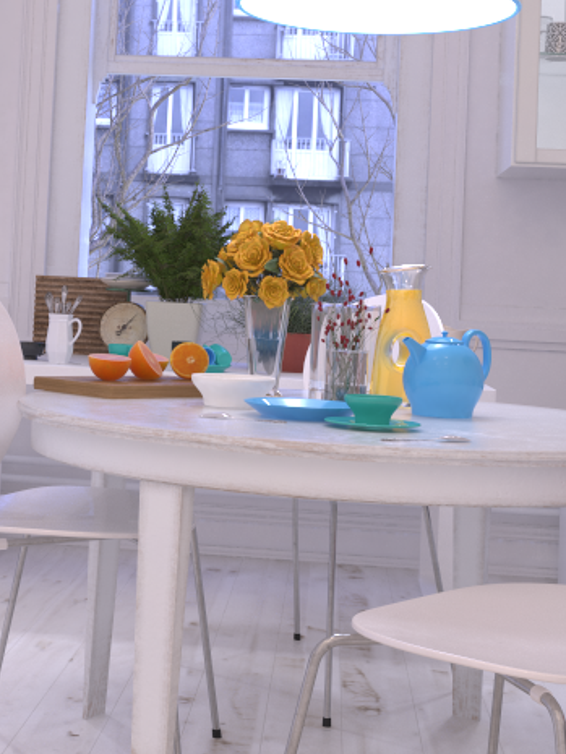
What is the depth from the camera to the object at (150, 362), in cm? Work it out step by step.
Edges: (89, 362), (209, 359)
Real size across the view ≈ 22.8 cm
Size in pixels = √((209 − 89)² + (362 − 359)²) = 120 px
Focal length ≈ 1440 px
Distance = focal length × real size / size in pixels = 1440 × 22.8 / 120 = 273.6 cm
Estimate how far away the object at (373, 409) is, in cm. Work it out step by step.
Edges: (344, 400), (402, 402)
Real size across the view ≈ 8.8 cm
Size in pixels = √((402 − 344)² + (402 − 400)²) = 58 px
Distance = focal length × real size / size in pixels = 1440 × 8.8 / 58 = 218.5 cm
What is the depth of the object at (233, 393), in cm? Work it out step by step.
Edges: (192, 382), (274, 385)
Real size across the view ≈ 14.3 cm
Size in pixels = √((274 − 192)² + (385 − 382)²) = 82 px
Distance = focal length × real size / size in pixels = 1440 × 14.3 / 82 = 251.1 cm
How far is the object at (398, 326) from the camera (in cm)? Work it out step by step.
Edges: (421, 264), (405, 402)
Real size across the view ≈ 26.1 cm
Size in pixels = √((421 − 405)² + (402 − 264)²) = 139 px
Distance = focal length × real size / size in pixels = 1440 × 26.1 / 139 = 270.4 cm
